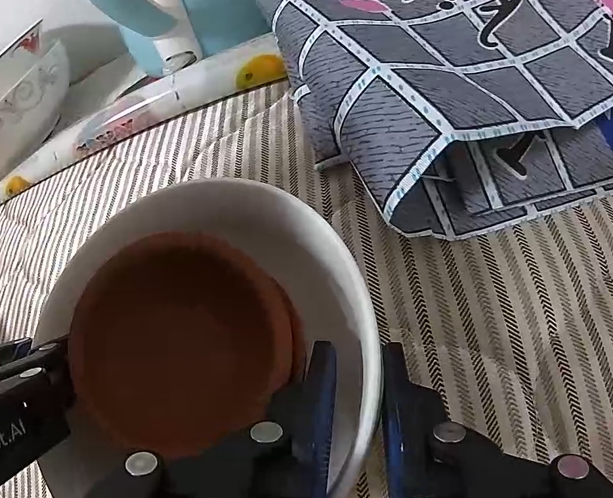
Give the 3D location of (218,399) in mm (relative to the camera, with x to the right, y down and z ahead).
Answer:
(-27, 45, 114)

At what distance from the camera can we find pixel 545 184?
150 millimetres

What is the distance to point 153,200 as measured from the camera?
0.135 metres

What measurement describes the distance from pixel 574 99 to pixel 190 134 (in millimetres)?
226

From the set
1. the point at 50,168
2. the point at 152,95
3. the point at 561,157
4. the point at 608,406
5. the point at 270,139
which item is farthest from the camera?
the point at 50,168

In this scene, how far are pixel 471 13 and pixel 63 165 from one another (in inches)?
12.19

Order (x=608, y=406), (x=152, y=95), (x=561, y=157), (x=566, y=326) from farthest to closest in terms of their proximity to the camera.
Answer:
(x=152, y=95) → (x=561, y=157) → (x=566, y=326) → (x=608, y=406)

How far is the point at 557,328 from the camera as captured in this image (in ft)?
0.420

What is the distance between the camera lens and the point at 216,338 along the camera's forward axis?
122 millimetres

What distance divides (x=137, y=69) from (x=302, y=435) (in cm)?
38.7

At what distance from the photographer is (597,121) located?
15.0cm

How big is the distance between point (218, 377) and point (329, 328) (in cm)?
3.7

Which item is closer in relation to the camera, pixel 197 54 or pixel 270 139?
pixel 270 139

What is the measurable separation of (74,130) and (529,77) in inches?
12.21

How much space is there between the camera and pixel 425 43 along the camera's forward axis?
0.523 feet

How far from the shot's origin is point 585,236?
140 mm

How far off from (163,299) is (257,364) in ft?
0.127

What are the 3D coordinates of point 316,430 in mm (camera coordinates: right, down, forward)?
(1, 38, 78)

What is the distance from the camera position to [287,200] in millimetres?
117

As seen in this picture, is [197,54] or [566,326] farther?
[197,54]

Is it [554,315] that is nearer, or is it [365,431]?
[365,431]

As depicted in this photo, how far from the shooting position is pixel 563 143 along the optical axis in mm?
154

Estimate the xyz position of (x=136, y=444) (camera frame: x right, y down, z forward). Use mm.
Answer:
(-53, 58, 105)
